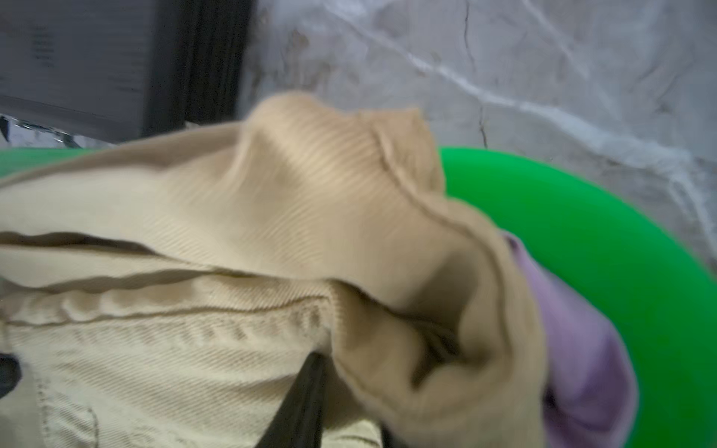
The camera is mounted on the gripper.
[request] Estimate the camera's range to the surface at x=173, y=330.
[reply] ~85 mm.
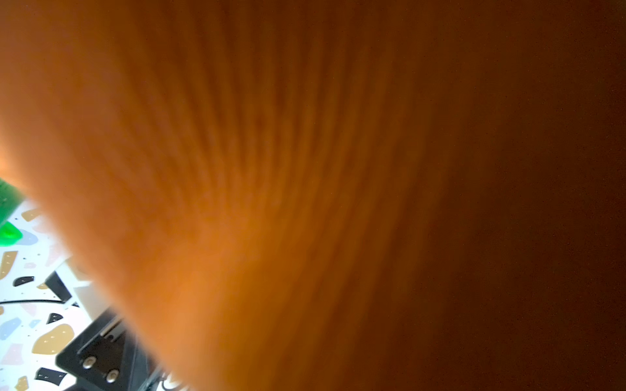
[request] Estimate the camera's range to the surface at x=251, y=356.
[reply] ~53 mm.
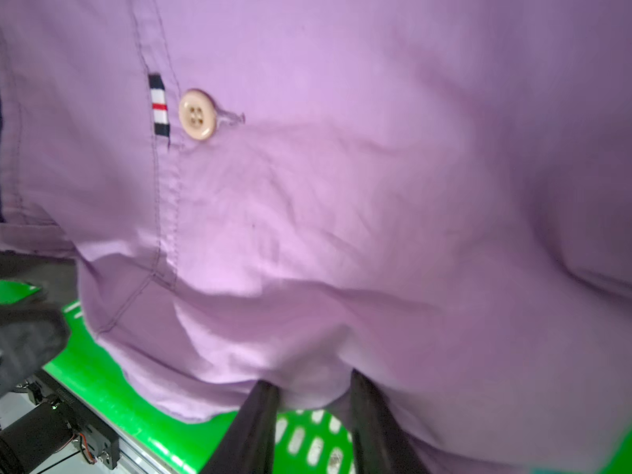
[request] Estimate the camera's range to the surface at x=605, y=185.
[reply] ~62 mm.
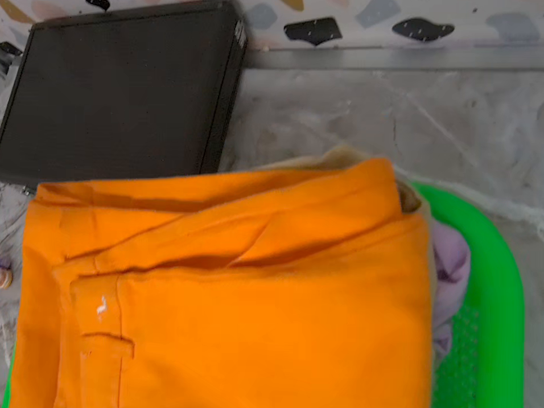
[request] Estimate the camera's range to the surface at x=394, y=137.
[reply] ~381 mm.
